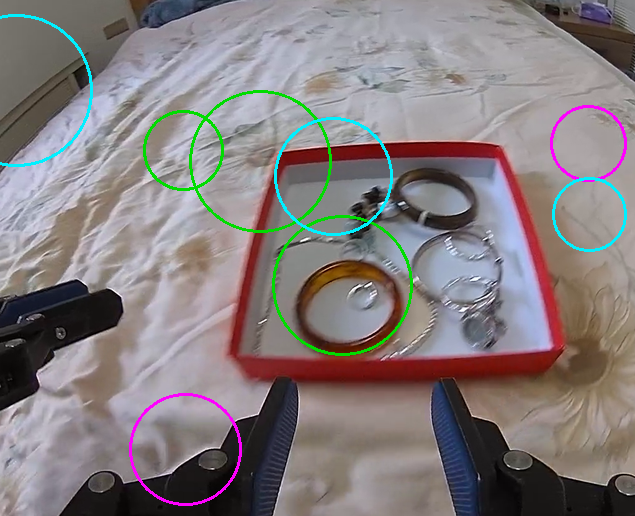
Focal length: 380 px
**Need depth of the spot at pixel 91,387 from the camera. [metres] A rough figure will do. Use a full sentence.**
The z-distance from the camera to the spot at pixel 91,387 is 0.27 meters.

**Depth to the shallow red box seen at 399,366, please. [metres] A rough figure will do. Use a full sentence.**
Along the camera's viewing axis, the shallow red box seen at 399,366 is 0.21 meters out.

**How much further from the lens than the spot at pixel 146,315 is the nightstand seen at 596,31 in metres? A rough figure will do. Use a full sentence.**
Behind the spot at pixel 146,315, at a greater camera distance, sits the nightstand seen at 596,31, by 0.76 meters.

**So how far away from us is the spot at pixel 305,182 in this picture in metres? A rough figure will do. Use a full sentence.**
In camera coordinates, the spot at pixel 305,182 has a depth of 0.37 meters.

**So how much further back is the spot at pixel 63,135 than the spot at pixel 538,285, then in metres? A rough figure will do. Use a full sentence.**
The depth of the spot at pixel 63,135 exceeds that of the spot at pixel 538,285 by 0.62 meters.

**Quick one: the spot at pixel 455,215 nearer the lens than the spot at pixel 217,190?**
Yes.

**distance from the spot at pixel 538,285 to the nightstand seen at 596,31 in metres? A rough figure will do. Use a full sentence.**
The spot at pixel 538,285 and the nightstand seen at 596,31 are 1.64 meters apart.

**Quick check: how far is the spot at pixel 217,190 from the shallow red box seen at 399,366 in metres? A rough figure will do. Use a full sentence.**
Measured point to point, the spot at pixel 217,190 and the shallow red box seen at 399,366 are 0.29 meters apart.

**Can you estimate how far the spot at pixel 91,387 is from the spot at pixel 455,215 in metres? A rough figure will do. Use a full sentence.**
In the real scene, the spot at pixel 455,215 and the spot at pixel 91,387 are separated by 0.34 meters, point to point.

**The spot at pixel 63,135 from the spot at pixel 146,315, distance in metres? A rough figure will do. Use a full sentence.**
The vector from the spot at pixel 63,135 to the spot at pixel 146,315 has a length of 0.87 meters.

